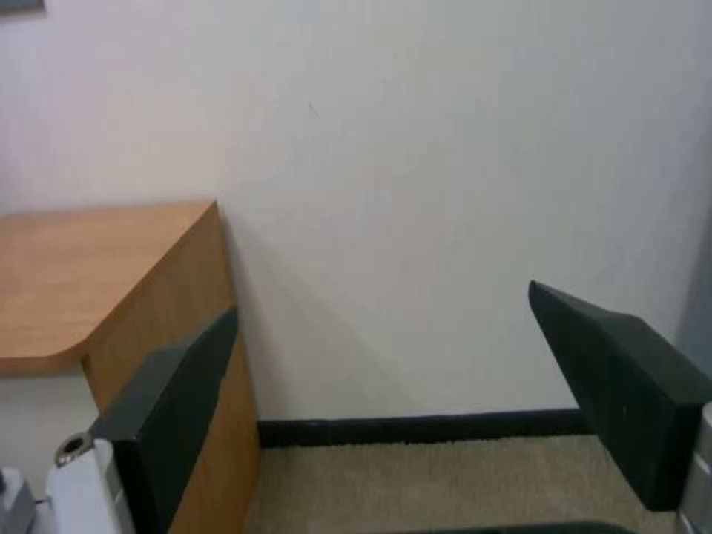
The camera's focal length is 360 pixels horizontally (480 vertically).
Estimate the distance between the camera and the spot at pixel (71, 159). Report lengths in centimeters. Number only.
62.8
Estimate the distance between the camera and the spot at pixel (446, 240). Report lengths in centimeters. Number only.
65.7
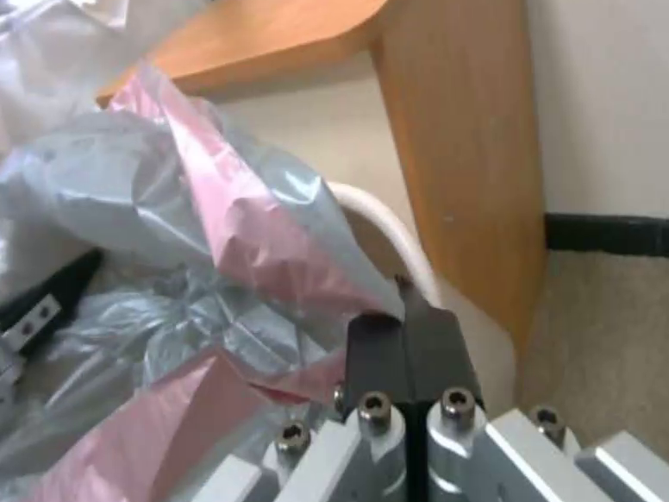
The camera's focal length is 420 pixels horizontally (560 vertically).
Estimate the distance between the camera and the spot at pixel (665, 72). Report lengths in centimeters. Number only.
48.5
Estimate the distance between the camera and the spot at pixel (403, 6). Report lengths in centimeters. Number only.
29.4
